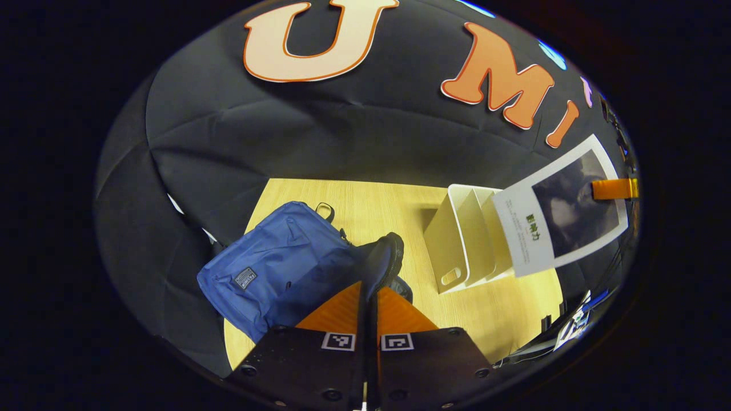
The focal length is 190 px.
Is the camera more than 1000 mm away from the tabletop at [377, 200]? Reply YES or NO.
NO
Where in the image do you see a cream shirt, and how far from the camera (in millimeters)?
not in view
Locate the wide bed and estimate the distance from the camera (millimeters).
no wide bed visible
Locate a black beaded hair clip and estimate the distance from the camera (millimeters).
not in this picture
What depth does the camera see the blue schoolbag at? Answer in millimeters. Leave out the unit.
294
